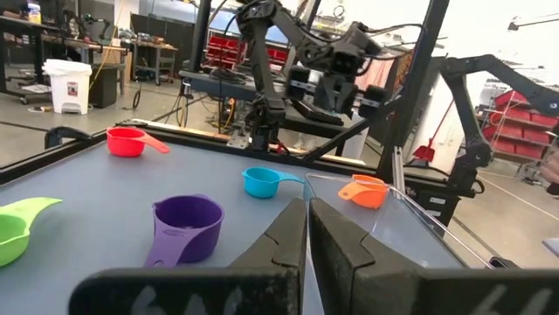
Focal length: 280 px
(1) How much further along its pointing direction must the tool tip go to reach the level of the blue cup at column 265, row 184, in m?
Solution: 0.383 meters
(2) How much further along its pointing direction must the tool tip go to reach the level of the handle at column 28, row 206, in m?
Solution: 0.196 meters
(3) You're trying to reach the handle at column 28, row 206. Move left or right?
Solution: Left
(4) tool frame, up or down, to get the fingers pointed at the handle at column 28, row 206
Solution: Down
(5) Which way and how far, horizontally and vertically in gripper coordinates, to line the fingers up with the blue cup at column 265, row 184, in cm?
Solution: 4.3 centimeters to the left; 16.6 centimeters down
